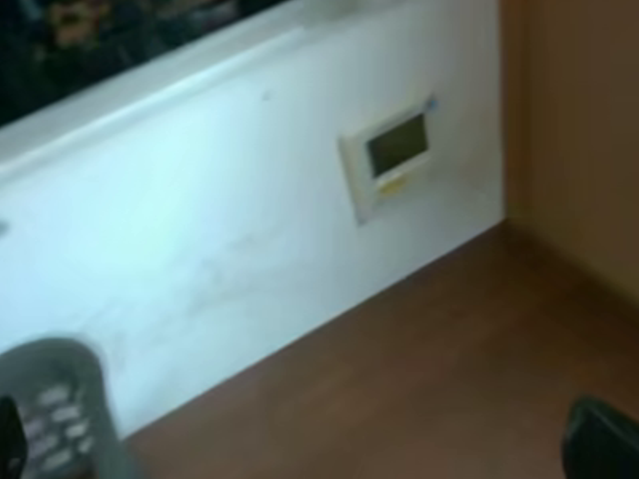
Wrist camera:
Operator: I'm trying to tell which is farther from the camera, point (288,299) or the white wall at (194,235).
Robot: Point (288,299) sits farther back.
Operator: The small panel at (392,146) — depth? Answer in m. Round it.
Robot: About 0.60 metres from the camera.
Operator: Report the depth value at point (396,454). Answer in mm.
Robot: About 559 millimetres from the camera.
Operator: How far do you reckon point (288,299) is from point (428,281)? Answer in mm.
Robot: I'd say 206 millimetres.
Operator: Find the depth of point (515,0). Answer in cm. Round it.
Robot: I'd say 57 centimetres.
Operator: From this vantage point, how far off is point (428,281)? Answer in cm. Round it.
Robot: About 73 centimetres.
